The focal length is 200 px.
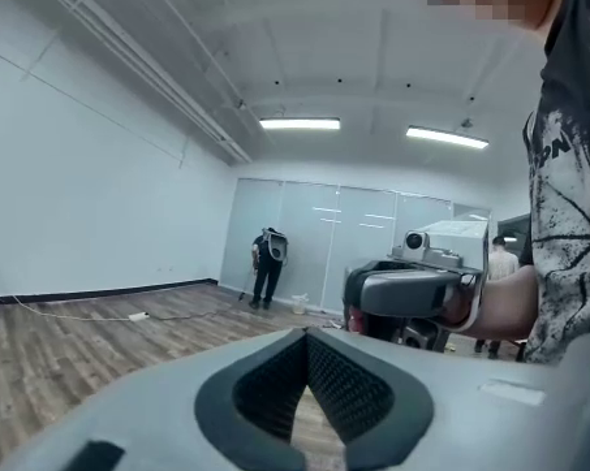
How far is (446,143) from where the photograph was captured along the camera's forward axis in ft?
11.002

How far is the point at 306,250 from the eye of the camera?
154.46 inches

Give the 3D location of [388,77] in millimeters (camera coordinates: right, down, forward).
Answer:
(1485, -2543, 2443)

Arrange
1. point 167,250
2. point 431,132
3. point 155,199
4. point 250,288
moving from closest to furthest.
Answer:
point 431,132 → point 155,199 → point 167,250 → point 250,288

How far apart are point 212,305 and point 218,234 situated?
6.198ft

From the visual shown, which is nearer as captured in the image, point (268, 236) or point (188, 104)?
point (188, 104)

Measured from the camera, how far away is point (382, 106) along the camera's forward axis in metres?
2.842

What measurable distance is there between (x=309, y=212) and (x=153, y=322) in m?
3.225

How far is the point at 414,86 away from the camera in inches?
95.85

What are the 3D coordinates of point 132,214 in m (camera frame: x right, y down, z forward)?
(-2.292, -0.301, 2.312)

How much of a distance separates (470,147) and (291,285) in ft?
16.218

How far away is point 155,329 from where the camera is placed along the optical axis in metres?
1.717

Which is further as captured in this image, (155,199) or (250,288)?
(250,288)

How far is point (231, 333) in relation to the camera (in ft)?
6.942

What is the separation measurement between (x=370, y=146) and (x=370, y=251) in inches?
88.61

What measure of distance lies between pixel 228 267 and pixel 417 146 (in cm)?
491.4

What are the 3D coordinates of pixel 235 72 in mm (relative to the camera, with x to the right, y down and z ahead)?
(-1095, -2946, 2859)

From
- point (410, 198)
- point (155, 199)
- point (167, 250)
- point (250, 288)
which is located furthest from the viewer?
point (250, 288)

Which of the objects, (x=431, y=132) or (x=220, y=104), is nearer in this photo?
(x=431, y=132)

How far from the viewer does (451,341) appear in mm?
2434

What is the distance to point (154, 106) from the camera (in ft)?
7.308

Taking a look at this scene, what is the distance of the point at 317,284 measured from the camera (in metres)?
3.785

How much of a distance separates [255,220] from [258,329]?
247.7 centimetres
